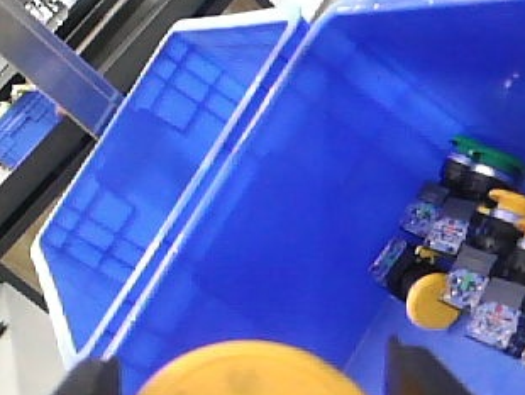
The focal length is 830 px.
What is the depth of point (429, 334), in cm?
55.1
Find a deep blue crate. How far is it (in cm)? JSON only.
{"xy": [192, 105], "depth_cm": 102.1}
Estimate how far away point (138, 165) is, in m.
1.015
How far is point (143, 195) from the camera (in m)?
1.021
